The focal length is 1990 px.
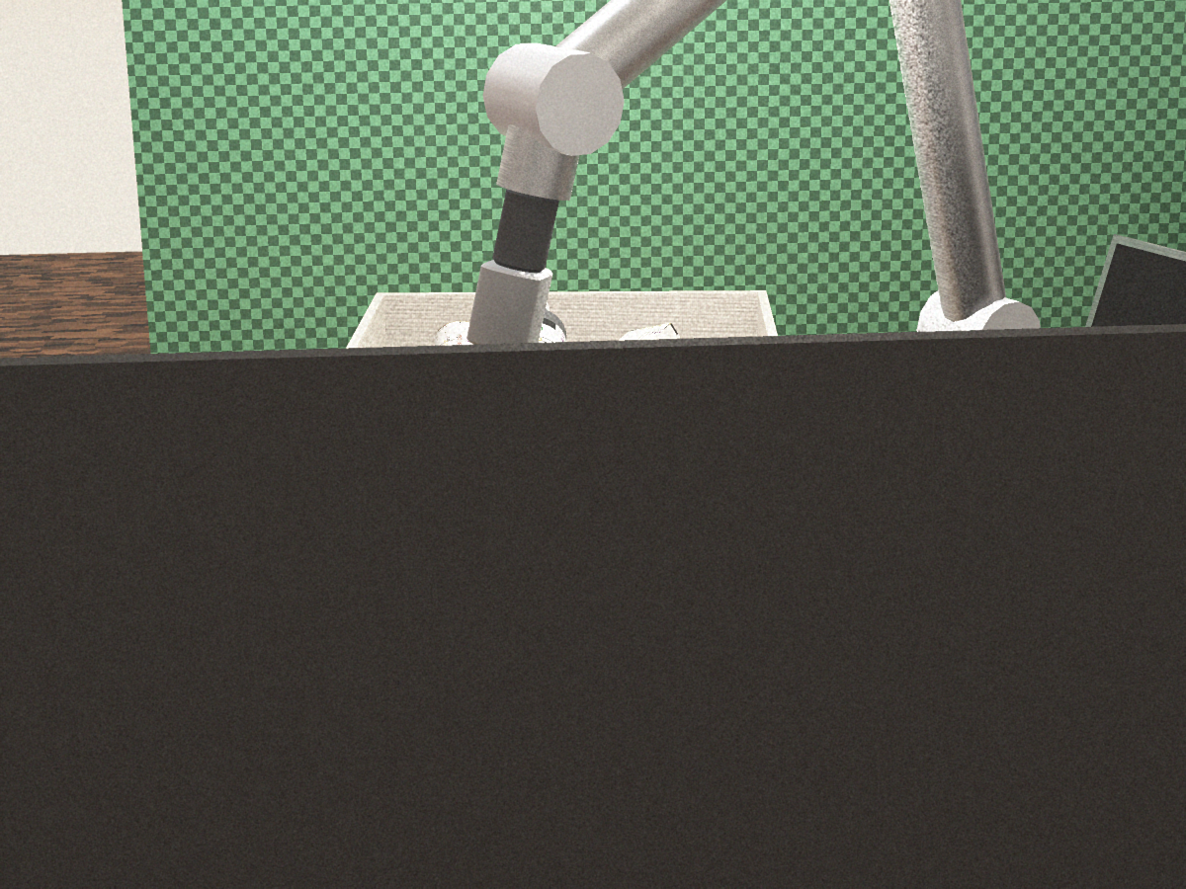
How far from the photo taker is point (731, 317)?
6.668 feet

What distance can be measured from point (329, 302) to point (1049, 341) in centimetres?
119.2

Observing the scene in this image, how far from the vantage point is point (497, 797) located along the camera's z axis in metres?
1.383

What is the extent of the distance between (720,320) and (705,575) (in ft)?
2.380

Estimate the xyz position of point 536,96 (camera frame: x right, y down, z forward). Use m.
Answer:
(-0.040, -0.248, 1.414)

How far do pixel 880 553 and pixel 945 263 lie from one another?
0.447 m

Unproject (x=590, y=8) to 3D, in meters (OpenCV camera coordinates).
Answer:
(-0.003, -0.494, 2.246)

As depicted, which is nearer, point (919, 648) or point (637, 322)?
point (919, 648)

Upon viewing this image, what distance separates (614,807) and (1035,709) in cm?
30.3

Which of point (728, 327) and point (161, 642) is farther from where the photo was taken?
point (728, 327)

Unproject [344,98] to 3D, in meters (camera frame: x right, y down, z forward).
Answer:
(-0.283, -0.394, 2.258)

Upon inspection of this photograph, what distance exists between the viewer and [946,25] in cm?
161.9

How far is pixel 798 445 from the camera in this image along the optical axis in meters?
1.320

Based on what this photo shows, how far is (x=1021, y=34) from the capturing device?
7.506 ft

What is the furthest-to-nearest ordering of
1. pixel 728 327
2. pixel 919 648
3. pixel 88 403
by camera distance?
pixel 728 327 → pixel 919 648 → pixel 88 403

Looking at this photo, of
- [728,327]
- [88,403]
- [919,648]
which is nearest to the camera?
[88,403]

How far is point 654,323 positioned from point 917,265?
468 mm

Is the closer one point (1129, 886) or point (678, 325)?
point (1129, 886)

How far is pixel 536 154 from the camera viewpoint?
144.6 centimetres

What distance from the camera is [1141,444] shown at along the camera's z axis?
133.6 centimetres

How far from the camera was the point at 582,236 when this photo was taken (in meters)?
2.325

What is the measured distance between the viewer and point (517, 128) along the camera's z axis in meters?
1.451

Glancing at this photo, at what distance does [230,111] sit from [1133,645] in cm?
128.5
